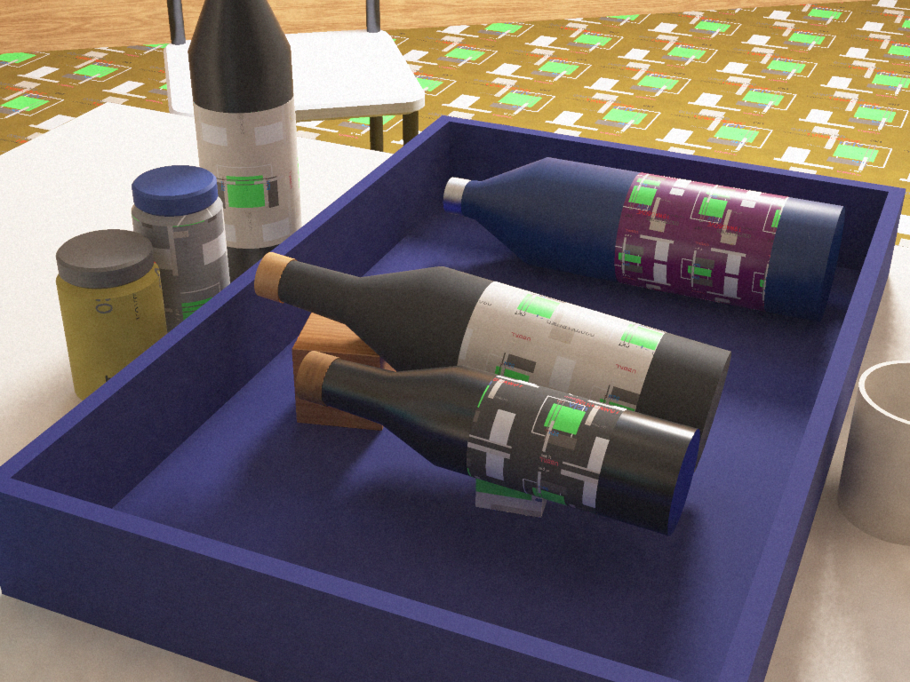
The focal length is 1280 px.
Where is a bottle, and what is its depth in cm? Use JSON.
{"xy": [521, 436], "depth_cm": 68.9}
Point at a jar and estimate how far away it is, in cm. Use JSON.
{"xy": [107, 304], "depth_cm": 81.8}
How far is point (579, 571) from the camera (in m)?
0.720
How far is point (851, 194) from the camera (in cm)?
101.5
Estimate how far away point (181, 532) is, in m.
0.636
